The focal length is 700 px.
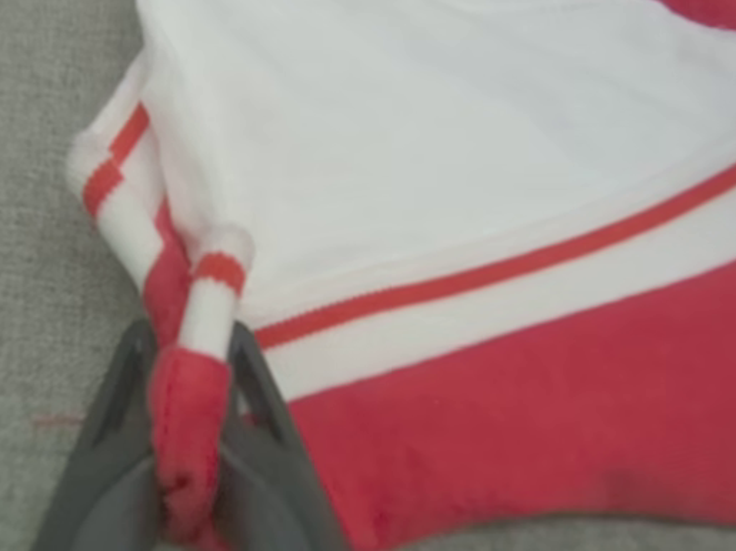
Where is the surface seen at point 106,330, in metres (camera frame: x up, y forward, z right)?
(-0.008, 0.096, -0.037)

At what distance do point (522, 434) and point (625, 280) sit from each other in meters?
0.040

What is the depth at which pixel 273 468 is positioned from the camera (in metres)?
0.075

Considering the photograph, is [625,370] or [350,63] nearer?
[625,370]

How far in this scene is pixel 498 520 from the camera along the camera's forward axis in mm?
98

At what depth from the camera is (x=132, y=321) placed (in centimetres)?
9.9

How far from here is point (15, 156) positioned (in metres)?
0.112

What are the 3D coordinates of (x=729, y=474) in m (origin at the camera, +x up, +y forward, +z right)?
(-0.029, 0.112, 0.051)

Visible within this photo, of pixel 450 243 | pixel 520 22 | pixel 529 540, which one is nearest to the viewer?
pixel 529 540

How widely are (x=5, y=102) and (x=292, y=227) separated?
5.9 centimetres

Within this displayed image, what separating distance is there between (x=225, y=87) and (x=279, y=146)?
1.7 cm

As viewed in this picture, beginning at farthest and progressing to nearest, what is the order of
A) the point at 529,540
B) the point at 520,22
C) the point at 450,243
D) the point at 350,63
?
1. the point at 520,22
2. the point at 350,63
3. the point at 450,243
4. the point at 529,540

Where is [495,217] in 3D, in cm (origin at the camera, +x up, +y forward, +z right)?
(1.0, 13.0, 2.1)

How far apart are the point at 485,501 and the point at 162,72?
0.089 meters

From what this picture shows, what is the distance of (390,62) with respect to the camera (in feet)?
0.488

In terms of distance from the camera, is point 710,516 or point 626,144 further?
point 626,144

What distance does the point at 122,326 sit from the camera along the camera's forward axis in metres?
0.098

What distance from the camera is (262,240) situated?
0.364 ft

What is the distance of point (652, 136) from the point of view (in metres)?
0.158

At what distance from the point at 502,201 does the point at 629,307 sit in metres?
0.027

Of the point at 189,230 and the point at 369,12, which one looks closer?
the point at 189,230

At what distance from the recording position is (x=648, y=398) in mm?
115

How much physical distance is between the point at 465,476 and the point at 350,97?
7.5cm
